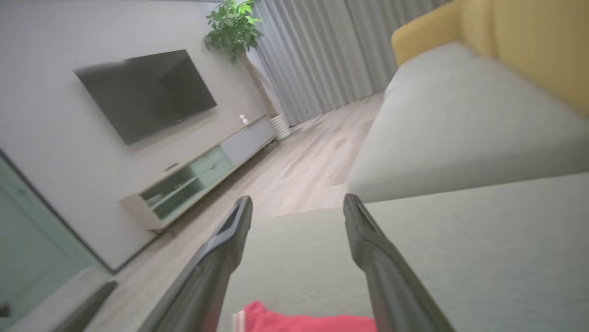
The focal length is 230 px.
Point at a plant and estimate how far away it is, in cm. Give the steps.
Location: (233, 36)
Edge pixels: (211, 31), (259, 31)
Apparent span = 259 − 211 = 48 px
Real span ≈ 65.5 cm
Distance = focal length × real span / apparent span = 230 × 65.5 / 48 = 313.9 cm
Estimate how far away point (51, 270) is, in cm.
173.4
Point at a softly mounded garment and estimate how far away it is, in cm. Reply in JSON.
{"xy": [254, 319], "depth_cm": 31.2}
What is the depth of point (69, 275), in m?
1.819
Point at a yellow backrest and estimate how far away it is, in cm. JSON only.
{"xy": [540, 26], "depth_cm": 61.3}
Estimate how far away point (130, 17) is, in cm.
232.1
